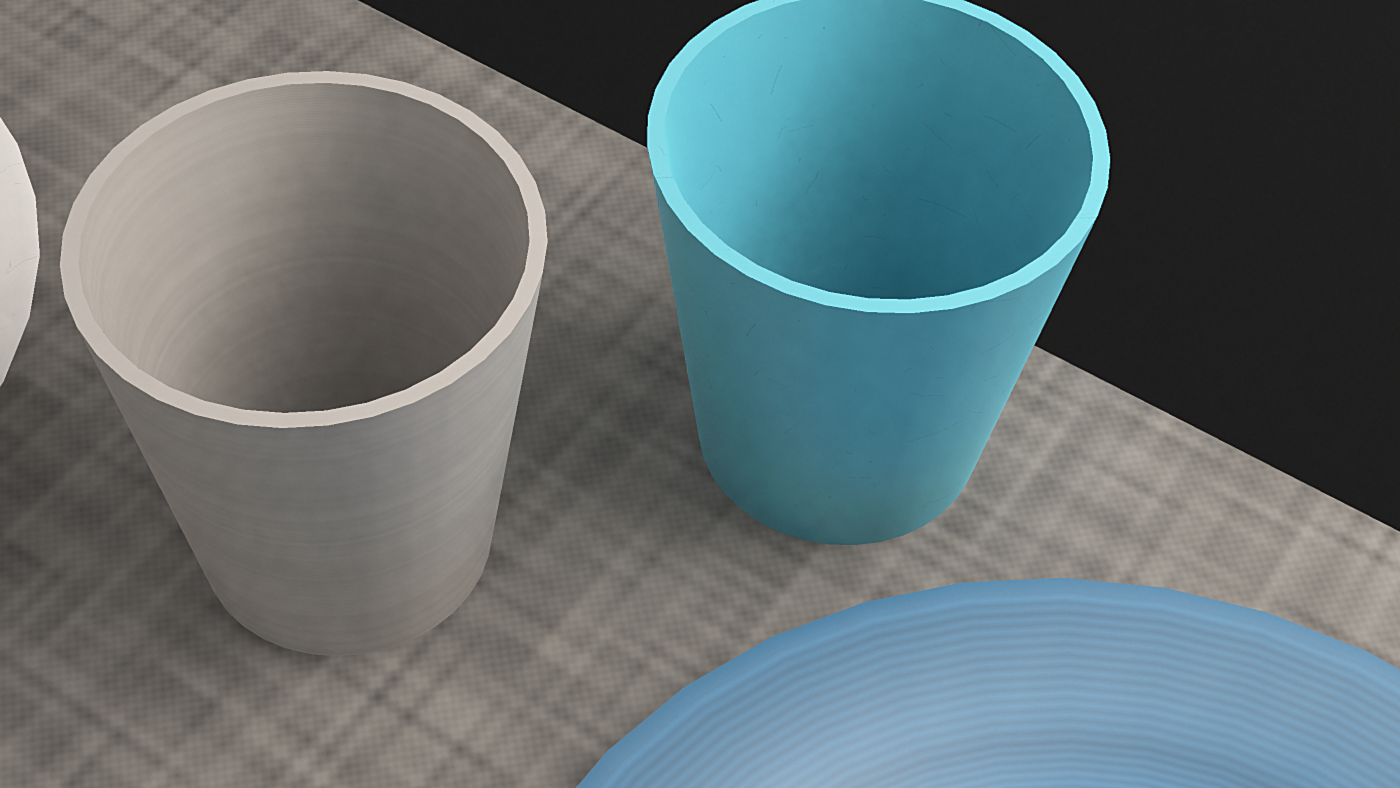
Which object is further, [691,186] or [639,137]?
[639,137]

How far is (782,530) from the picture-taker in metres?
0.453

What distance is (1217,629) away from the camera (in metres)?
0.424

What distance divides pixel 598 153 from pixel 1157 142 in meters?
0.457

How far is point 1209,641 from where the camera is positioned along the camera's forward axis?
42.3 centimetres

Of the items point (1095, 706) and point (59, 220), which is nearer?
point (1095, 706)

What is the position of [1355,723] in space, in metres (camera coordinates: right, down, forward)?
(0.119, 0.060, 0.415)

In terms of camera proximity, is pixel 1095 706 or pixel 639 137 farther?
pixel 639 137

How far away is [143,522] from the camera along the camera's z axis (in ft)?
1.477

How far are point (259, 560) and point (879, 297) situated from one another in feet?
0.479

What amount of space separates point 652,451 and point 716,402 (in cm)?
3.9

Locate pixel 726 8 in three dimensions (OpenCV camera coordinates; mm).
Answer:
(12, -171, 1018)

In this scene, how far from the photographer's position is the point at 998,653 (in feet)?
1.382

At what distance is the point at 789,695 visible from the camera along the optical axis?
413 mm

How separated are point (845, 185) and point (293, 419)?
0.144 m

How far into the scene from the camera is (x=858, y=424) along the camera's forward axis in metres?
0.412

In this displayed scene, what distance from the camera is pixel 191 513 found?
398mm
